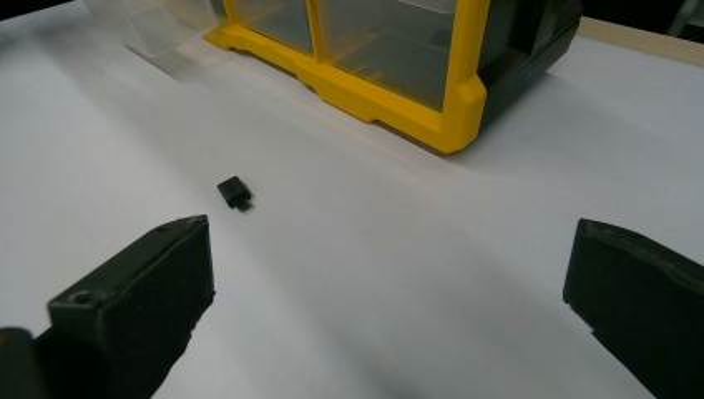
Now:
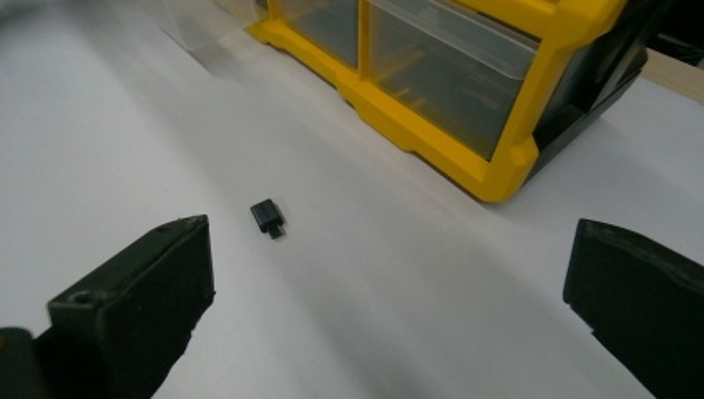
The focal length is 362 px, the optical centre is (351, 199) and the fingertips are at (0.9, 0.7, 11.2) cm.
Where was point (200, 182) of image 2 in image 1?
[168, 173]
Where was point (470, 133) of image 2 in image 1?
[424, 91]
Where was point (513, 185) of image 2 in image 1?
[470, 129]
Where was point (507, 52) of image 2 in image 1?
out of view
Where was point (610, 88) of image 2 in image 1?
[547, 32]
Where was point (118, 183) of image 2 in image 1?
[89, 184]
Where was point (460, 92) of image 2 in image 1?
[411, 57]
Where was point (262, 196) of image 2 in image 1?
[229, 174]
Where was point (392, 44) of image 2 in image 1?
[345, 27]
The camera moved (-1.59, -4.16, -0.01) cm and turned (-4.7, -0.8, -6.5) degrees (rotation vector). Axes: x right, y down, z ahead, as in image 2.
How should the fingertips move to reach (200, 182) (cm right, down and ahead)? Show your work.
Same point in image 1: (168, 173)
Lens distortion: small
With the camera's turn undone = (168, 173) rotated by (4.7, 0.8, 6.5) degrees = (178, 123)
Shift in y = 123 − 182 = -59 px
Pixels from centre = 123 − 199 = -76 px
Depth = (focal length × move down − pixels from centre × move ahead) / shift = (362 × (-4.16) − (-76) × (-0.01)) / (-59) = (-1505.92 − 0.76) / (-59) = -1506.68 / (-59) = 25.5 cm
Right of the camera = (x − centre x) × depth / focal length = (200 − 351) × 25.5 / 362 = -10.6 cm
Down from the camera = (y − centre y) × depth / focal length = (182 − 199) × 25.5 / 362 = -1.2 cm
Offset = (right, down, depth) − fingertips = (-10.6, -1.2, 25.5) − (0.9, 0.7, 11.2) = (-11.5, -1.9, 14.3) cm
If I closed now, would that point be between the fingertips? no
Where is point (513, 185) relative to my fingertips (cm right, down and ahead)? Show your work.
Same point in image 1: (470, 129)
Lens distortion: small
With the camera's turn undone = (470, 129) rotated by (4.7, 0.8, 6.5) degrees = (487, 112)
Shift in y = 112 − 185 = -73 px
Pixels from centre = 112 − 199 = -87 px
Depth = (focal length × move down − pixels from centre × move ahead) / shift = (362 × (-4.16) − (-87) × (-0.01)) / (-73) = (-1505.92 − 0.87) / (-73) = -1506.79 / (-73) = 20.6 cm
Right of the camera = (x − centre x) × depth / focal length = (513 − 351) × 20.6 / 362 = 9.2 cm
Down from the camera = (y − centre y) × depth / focal length = (185 − 199) × 20.6 / 362 = -0.8 cm
Offset = (right, down, depth) − fingertips = (9.2, -0.8, 20.6) − (0.9, 0.7, 11.2) = (8.3, -1.5, 9.4) cm
If I closed now, would that point be between the fingertips? no
